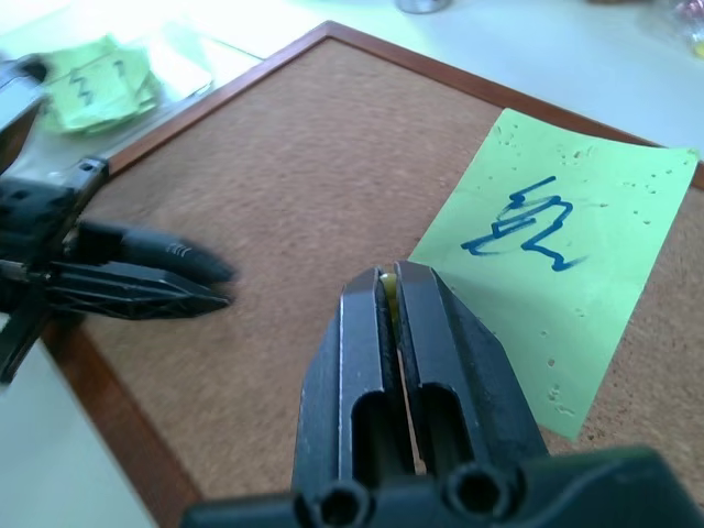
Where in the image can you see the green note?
(557, 259)

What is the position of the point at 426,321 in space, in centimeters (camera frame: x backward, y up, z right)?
(-7.2, -1.0, 1.3)

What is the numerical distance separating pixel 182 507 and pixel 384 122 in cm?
23.9

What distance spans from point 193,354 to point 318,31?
285mm

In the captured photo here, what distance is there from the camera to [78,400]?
19.7 centimetres

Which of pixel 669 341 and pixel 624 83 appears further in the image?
pixel 624 83

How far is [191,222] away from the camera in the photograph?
24.8 cm

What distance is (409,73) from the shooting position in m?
0.315

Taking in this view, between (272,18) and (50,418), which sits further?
(272,18)

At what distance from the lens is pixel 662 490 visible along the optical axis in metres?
0.045

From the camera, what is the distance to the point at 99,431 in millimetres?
185

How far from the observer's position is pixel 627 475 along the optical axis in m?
0.046

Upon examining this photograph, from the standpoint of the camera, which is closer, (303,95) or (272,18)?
(303,95)

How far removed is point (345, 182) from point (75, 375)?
0.170 metres

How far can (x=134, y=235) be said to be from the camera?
208 millimetres

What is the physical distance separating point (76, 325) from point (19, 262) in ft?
0.161

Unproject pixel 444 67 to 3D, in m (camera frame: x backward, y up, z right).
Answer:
(-0.314, 0.143, 0.071)

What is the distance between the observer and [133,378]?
19.4cm
